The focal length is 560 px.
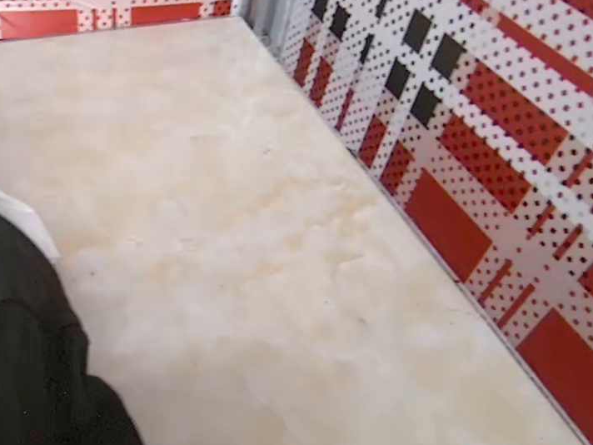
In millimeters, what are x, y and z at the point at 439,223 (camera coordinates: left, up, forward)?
(-89, -1, 421)

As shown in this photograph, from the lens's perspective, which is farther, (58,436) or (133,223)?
(133,223)

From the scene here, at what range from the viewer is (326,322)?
298 mm

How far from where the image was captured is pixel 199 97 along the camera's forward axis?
40.6 centimetres

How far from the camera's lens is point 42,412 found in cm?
16.9

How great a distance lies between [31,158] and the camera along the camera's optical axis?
12.67 inches

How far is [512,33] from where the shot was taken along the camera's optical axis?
0.354m

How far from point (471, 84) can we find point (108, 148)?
0.222 meters

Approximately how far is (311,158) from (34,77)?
0.205 meters

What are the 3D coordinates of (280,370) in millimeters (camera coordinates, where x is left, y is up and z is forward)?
(9, -65, 271)

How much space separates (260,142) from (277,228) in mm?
75

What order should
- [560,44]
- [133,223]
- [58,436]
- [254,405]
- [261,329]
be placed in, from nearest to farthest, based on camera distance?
[58,436]
[254,405]
[261,329]
[133,223]
[560,44]

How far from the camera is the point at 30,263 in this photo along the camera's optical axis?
20.8 centimetres

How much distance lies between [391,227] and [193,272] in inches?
4.90

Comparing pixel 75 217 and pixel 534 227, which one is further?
pixel 534 227

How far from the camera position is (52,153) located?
0.330 metres

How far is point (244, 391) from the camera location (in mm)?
258

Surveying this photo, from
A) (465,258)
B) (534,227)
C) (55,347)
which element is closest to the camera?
(55,347)

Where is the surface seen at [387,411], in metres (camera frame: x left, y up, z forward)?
(-0.038, -0.080, 0.274)

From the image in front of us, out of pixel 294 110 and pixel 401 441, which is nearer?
pixel 401 441

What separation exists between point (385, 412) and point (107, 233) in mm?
161

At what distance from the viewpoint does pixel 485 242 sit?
391 millimetres

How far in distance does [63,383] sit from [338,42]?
1.211 feet
